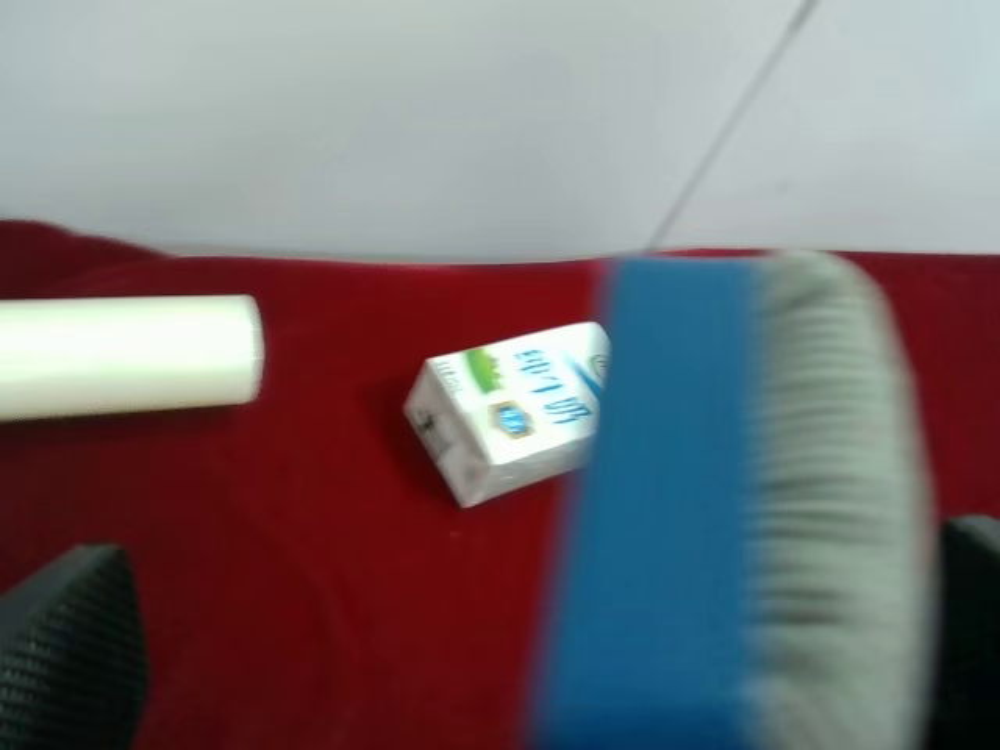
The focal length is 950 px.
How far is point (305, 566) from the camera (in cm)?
40.6
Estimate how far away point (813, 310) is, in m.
0.097
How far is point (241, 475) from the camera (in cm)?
42.1
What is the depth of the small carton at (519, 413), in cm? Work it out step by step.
True span: about 6.9 cm
Edge pixels: (495, 345), (543, 477)
Span in the image = sqrt((543 - 495)^2 + (477 - 345)^2) = 140 px
Depth = focal length * true span / span in the image = 950 * 6.9 / 140 = 46.8 cm
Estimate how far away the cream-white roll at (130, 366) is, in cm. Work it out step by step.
True span: about 4.9 cm
Edge pixels: (129, 297), (132, 411)
Span in the image = sqrt((132 - 129)^2 + (411 - 297)^2) = 114 px
Depth = focal length * true span / span in the image = 950 * 4.9 / 114 = 40.8 cm
